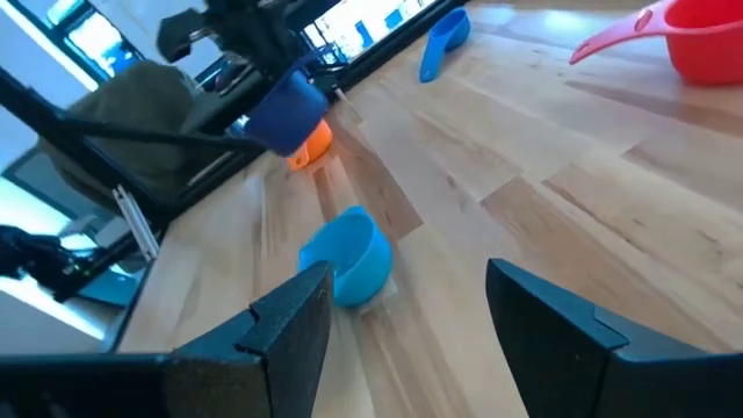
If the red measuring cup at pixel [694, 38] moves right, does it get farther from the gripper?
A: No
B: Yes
B

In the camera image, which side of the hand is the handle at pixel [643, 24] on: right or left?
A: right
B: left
A

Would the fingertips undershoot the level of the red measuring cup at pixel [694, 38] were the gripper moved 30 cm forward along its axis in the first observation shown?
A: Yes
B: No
B

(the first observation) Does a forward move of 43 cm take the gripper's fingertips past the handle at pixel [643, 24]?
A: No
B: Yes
B

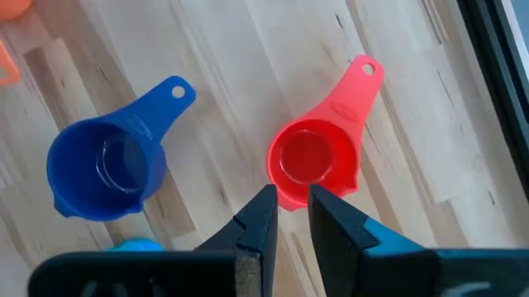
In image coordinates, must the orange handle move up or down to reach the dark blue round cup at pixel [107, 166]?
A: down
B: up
A

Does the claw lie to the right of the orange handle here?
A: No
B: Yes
B

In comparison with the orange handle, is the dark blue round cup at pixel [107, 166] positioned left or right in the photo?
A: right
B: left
A

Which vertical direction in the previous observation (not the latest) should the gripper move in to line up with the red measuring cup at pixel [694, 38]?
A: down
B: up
B

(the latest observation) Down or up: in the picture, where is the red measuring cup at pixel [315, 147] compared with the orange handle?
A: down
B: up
A

